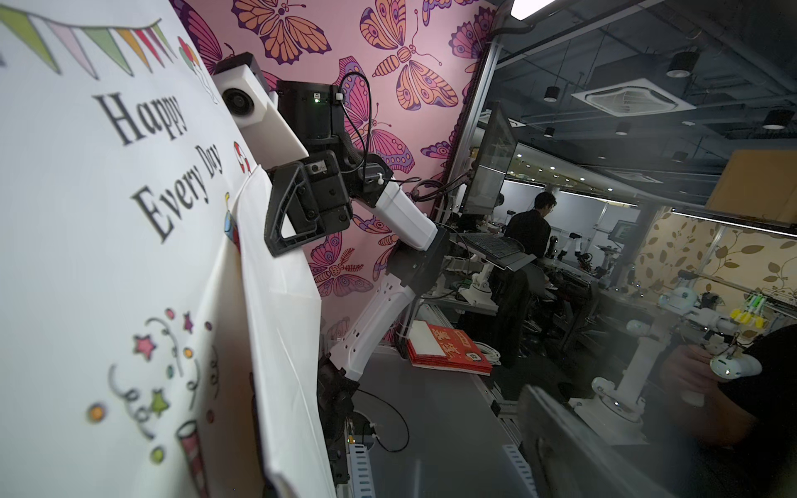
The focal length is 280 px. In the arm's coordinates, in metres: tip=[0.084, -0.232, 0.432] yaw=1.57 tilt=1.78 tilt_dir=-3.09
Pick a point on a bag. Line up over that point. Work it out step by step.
Bag: pixel (107, 216)
Going straight down, the gripper lands: below the picture
Gap right in the picture: about -0.080 m
Gap up in the picture: about -0.012 m (as if seen from straight overhead; perspective puts the point's pixel above the landing spot)
Picture right, in the arm's axes = (cos(yaw), sin(yaw)) = (cos(1.57), sin(1.57)) = (0.001, 1.000)
Picture up, in the arm's axes = (-sin(yaw), cos(yaw)) = (-1.000, 0.001)
Move = gap right * picture right + gap up * picture up = -0.080 * (0.001, 1.000) + (-0.012) * (-1.000, 0.001) = (0.012, -0.080) m
Target = tip + move = (0.084, -0.232) + (0.012, -0.080) = (0.096, -0.312) m
Length of the move = sqrt(0.012^2 + (-0.080)^2) = 0.081 m
Lined up already (within 0.02 m)? 0.081 >= 0.02, so no
